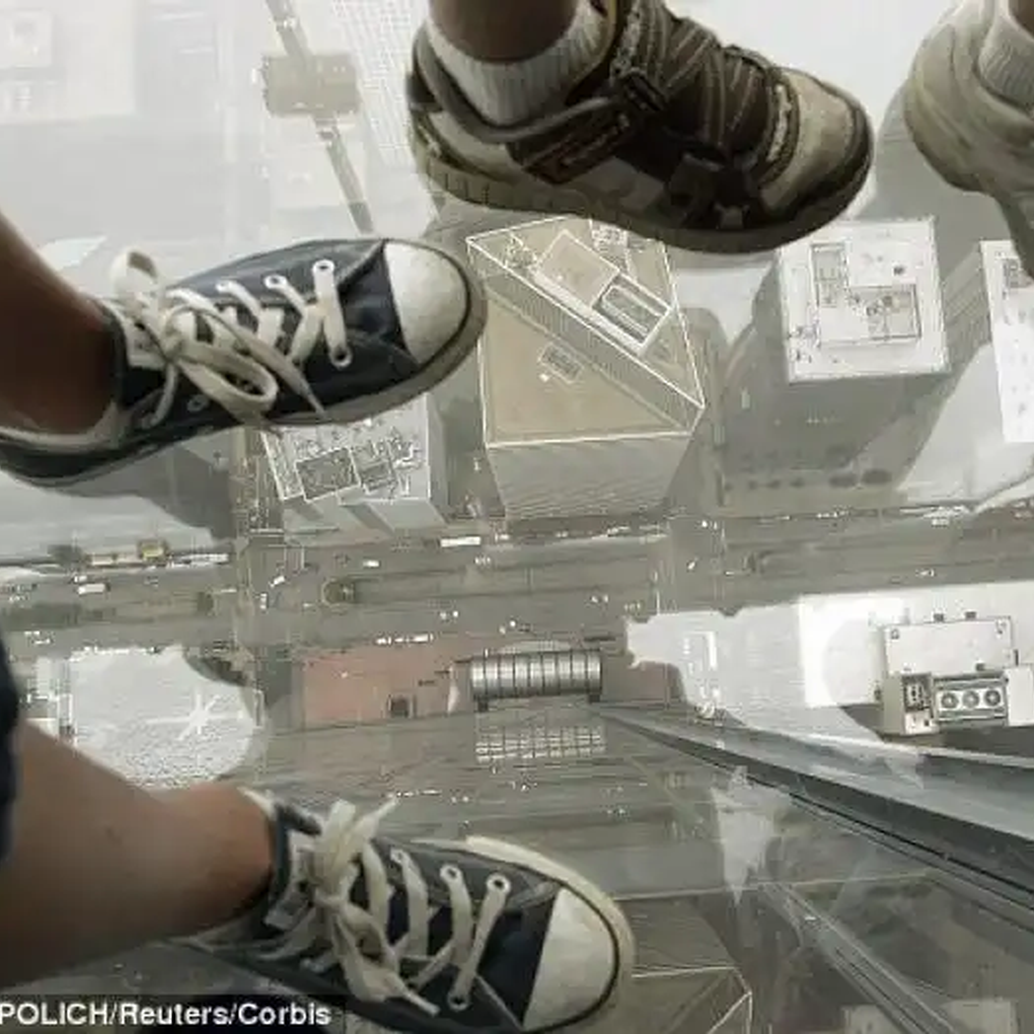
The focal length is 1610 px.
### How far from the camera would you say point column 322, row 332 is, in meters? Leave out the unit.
0.73

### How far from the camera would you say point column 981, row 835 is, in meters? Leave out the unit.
0.81

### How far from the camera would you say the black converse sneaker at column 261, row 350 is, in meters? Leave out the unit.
0.72

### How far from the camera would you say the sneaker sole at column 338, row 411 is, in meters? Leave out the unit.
0.77

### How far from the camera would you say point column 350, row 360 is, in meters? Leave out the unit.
0.74

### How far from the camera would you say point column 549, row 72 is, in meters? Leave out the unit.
0.61

